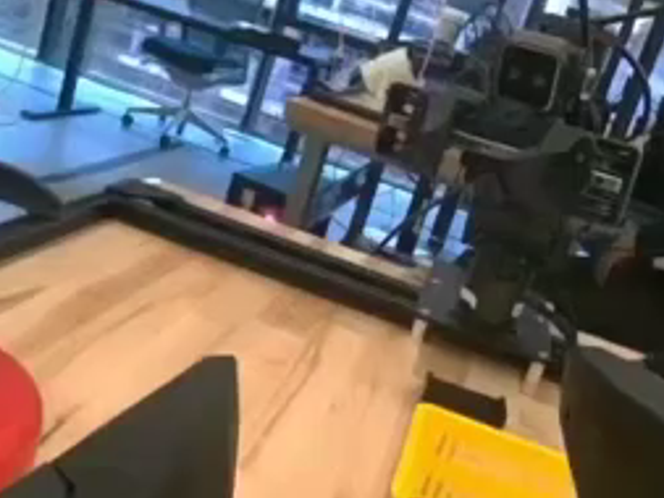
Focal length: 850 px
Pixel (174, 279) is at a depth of 70.4 centimetres.
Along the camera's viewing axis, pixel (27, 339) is 53.3 centimetres out.
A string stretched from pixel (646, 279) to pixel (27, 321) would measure 175.5 centimetres.
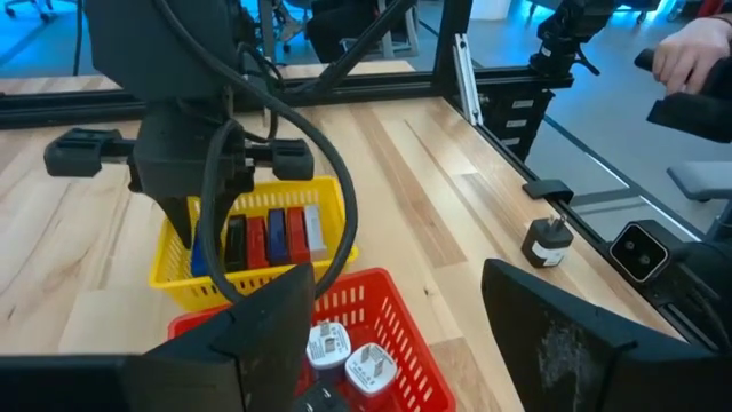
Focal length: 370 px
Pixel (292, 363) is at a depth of 8.3 centimetres.
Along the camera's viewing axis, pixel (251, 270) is 30.5 centimetres out.
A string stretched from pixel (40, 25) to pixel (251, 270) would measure 461.3 centimetres.
